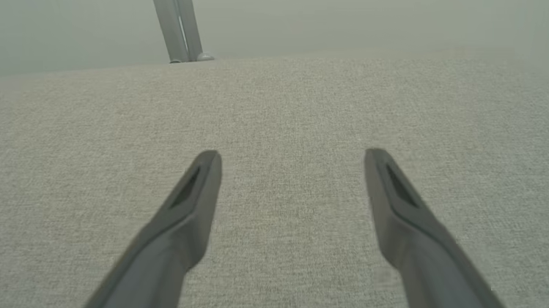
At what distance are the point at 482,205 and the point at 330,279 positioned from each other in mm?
111

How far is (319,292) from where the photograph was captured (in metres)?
0.192

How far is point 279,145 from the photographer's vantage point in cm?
28.0

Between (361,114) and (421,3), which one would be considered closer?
(361,114)

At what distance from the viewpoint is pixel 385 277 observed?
7.70 inches

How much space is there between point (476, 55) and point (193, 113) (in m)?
0.304

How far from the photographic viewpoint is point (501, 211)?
222 mm

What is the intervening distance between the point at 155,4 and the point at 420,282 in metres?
0.685

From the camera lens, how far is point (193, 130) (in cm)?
30.1

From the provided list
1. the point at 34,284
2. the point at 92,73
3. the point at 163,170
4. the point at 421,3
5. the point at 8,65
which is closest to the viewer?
the point at 34,284

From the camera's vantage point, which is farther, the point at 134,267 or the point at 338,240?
the point at 338,240

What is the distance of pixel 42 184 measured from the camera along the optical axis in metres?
0.262

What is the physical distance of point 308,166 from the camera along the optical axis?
0.260 m

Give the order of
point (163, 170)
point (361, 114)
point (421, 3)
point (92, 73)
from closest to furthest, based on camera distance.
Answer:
point (163, 170) → point (361, 114) → point (92, 73) → point (421, 3)

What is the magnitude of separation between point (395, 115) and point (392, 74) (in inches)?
2.97

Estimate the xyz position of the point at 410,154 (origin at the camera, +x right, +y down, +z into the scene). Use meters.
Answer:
(0.100, 0.000, 0.264)

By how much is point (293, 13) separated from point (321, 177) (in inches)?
18.94

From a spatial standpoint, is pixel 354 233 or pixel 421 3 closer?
pixel 354 233

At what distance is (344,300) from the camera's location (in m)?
0.188

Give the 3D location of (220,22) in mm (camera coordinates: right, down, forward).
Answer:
(-101, -249, 661)

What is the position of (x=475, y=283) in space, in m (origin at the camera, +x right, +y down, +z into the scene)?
(0.037, 0.024, 0.067)

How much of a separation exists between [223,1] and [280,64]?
1.066 ft

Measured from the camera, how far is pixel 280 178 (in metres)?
0.254
